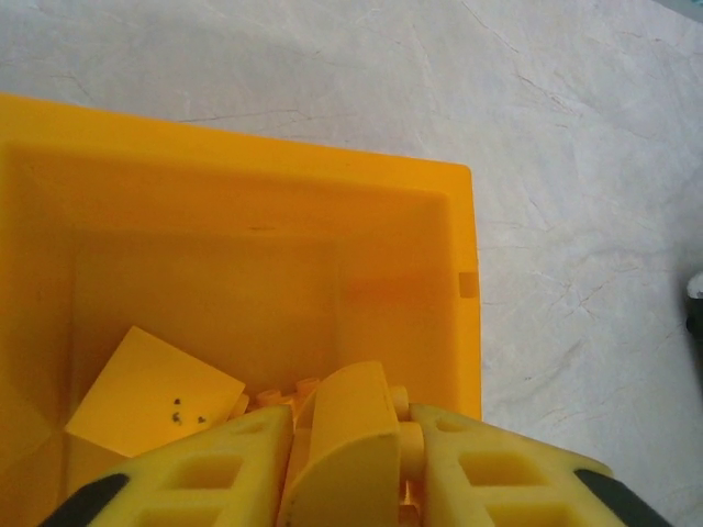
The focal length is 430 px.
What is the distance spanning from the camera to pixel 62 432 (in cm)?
13.4

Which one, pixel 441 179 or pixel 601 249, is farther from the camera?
pixel 601 249

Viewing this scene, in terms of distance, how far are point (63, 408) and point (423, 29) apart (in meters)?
0.229

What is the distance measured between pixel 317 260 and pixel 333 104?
0.073m

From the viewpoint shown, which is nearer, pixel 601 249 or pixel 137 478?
pixel 137 478

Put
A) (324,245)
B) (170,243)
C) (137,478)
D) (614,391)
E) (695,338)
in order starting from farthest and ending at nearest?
(695,338) > (614,391) > (324,245) > (170,243) > (137,478)

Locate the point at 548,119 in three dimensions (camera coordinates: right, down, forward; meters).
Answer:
(0.120, -0.086, 0.253)

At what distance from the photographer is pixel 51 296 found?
115 millimetres

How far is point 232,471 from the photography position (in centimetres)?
7.0

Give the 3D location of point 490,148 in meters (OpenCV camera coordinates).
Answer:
(0.078, -0.063, 0.232)

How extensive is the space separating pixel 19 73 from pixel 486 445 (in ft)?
0.600

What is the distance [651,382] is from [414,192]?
0.248 metres

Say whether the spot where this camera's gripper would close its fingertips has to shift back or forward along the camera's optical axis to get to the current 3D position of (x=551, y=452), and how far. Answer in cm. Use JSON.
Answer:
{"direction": "back", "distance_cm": 2.6}

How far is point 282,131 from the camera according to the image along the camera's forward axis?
0.605 ft

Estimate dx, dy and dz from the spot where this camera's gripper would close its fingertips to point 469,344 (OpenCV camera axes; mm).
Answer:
(34, -13, 26)

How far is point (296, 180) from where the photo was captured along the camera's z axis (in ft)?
0.343

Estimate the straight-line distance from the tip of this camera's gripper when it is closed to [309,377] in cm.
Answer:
8.4

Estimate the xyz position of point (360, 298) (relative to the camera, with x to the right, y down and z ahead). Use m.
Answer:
(0.006, 0.013, 0.167)

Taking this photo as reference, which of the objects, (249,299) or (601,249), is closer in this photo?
(249,299)

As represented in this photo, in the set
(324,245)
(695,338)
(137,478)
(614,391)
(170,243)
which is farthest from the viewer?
(695,338)

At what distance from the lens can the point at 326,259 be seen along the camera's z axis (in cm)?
18.2

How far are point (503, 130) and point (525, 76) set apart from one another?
4.1cm

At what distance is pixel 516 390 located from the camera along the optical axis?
22.3 cm

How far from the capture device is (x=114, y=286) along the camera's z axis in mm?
150

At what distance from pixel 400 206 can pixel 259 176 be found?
0.046 meters

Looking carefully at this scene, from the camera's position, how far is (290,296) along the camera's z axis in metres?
0.175

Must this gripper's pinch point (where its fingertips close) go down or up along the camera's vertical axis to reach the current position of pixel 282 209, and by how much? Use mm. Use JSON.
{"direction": "up", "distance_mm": 52}
